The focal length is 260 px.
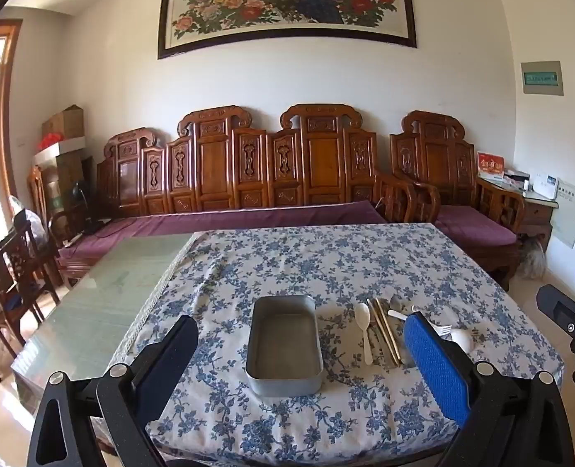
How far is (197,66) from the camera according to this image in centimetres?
140.5

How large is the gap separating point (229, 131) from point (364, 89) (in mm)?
927

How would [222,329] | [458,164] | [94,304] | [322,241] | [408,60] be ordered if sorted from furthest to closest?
[458,164], [408,60], [322,241], [94,304], [222,329]

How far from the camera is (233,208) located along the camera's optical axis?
1.631m

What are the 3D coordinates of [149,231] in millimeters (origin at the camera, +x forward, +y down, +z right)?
(1356, -19, -816)

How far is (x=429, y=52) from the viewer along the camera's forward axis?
4.178 feet

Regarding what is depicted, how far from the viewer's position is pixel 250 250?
83.6 centimetres

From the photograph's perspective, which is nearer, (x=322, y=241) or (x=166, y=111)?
(x=322, y=241)

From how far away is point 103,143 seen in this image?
159.3 cm

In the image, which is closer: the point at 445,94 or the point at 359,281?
the point at 359,281

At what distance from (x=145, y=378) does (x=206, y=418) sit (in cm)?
35.6

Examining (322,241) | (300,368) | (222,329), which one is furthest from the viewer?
(322,241)

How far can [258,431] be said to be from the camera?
294 mm

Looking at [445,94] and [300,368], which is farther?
[445,94]

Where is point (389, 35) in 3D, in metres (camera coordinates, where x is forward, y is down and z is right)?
(1.249, -1.377, 0.669)

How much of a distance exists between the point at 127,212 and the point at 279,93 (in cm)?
138.8

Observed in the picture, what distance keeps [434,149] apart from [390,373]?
1.627 metres

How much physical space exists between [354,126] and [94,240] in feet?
5.936

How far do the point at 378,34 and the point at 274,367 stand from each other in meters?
1.917

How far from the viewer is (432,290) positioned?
57.4 cm

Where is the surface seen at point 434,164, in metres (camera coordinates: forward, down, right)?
(1.511, -0.489, 1.007)

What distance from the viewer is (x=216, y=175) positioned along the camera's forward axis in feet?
5.258

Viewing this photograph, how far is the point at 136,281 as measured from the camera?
0.684m
